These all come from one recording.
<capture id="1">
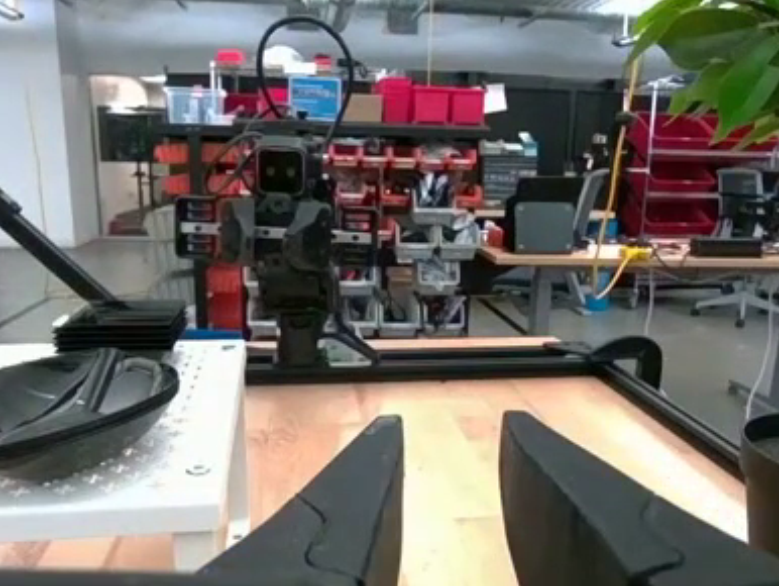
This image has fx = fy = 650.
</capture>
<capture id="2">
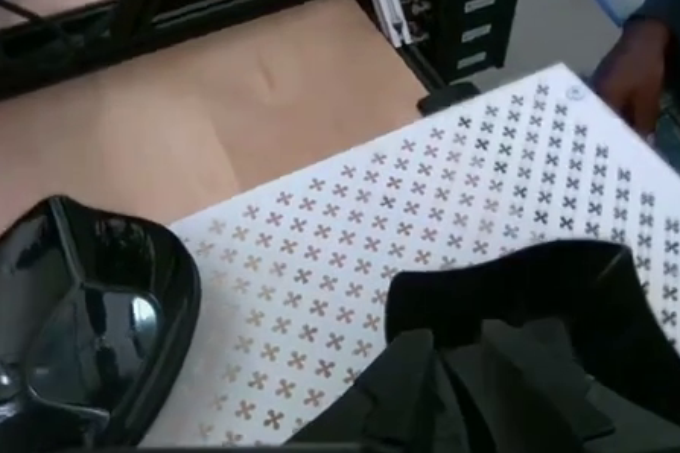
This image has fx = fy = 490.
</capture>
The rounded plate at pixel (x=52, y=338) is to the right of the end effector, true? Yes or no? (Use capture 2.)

No.

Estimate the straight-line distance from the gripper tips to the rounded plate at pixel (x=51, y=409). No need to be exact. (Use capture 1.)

Approx. 19 centimetres.

